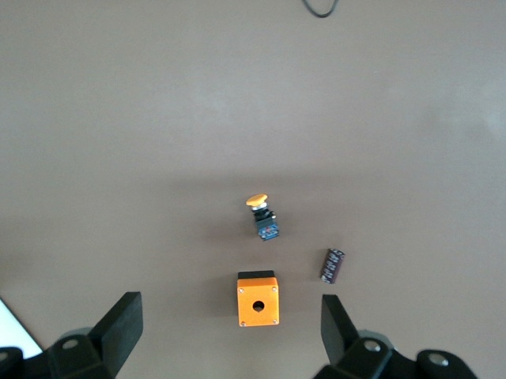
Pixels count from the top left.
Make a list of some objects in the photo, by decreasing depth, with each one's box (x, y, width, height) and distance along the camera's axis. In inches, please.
1. black cylindrical capacitor: [320, 249, 26, 34]; 22.8 in
2. yellow push button switch: [237, 271, 43, 56]; 21.3 in

